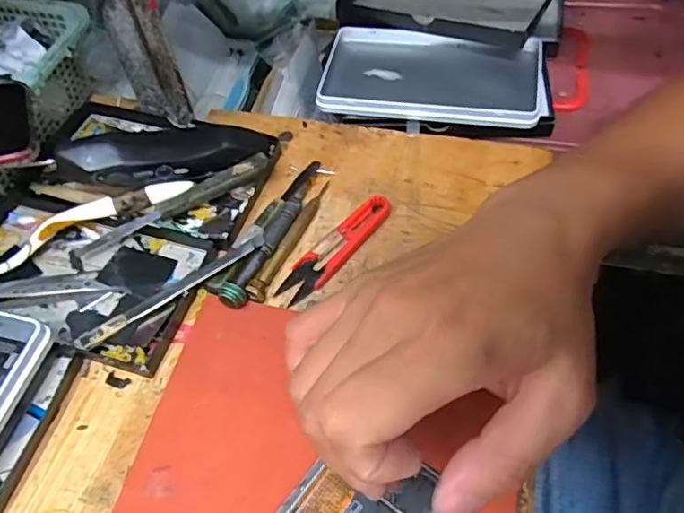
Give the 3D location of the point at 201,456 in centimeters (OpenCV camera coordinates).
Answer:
(-7.8, 11.1, 31.6)

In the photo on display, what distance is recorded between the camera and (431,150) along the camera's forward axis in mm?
440

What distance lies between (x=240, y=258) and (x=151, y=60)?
0.169m

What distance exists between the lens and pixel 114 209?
0.394 meters

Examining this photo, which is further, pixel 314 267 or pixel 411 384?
pixel 314 267

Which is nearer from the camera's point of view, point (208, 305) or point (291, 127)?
point (208, 305)

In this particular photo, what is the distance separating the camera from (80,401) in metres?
0.343

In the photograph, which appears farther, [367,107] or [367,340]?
[367,107]

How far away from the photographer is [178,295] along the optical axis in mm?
364

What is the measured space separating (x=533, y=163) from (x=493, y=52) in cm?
13.5

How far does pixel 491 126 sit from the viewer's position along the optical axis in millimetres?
459

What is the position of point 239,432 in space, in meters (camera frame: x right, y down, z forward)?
(-0.058, 0.100, 0.323)

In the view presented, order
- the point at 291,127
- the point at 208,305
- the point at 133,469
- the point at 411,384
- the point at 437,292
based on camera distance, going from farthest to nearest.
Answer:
the point at 291,127 → the point at 208,305 → the point at 133,469 → the point at 437,292 → the point at 411,384

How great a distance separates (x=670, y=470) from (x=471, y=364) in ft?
1.052

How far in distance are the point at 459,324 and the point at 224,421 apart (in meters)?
0.182

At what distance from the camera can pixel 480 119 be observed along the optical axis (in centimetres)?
45.6

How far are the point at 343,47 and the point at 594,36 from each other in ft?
0.784

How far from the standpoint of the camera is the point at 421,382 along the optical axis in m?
0.188

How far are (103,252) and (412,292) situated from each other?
0.266 m

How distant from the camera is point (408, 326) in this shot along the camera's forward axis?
0.662ft

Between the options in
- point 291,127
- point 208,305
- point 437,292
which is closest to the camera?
point 437,292

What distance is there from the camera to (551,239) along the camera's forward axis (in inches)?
9.01

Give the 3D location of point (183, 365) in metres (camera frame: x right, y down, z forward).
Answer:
(-0.098, 0.067, 0.350)
